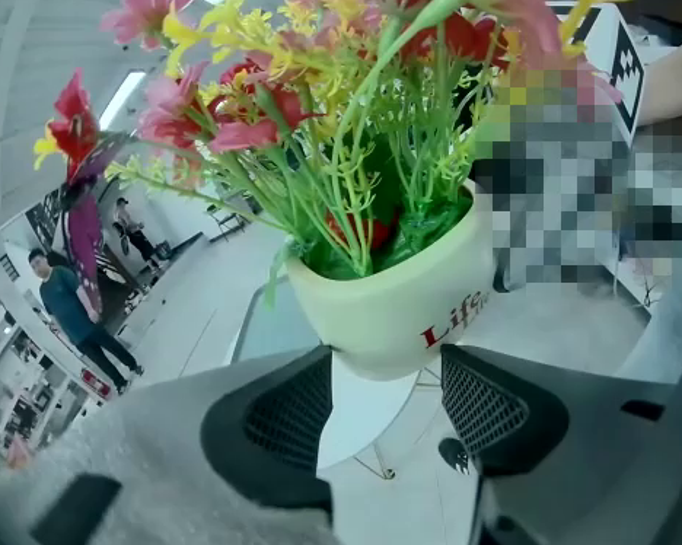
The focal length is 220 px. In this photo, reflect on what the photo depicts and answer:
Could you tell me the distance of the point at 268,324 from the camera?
56.7 cm

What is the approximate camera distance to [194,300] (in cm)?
290.4

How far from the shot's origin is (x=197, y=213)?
14.855 ft

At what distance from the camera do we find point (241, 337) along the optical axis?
0.562m

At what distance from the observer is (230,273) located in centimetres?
305.6

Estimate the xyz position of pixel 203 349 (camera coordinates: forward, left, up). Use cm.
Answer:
(196.6, 129.9, -73.2)

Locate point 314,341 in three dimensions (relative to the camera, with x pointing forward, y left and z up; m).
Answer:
(0.449, 0.056, -0.139)

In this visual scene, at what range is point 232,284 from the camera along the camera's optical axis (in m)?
2.740

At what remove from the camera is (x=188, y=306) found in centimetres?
284.1

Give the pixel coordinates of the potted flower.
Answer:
(395, 292)

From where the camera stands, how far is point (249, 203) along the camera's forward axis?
4.700m
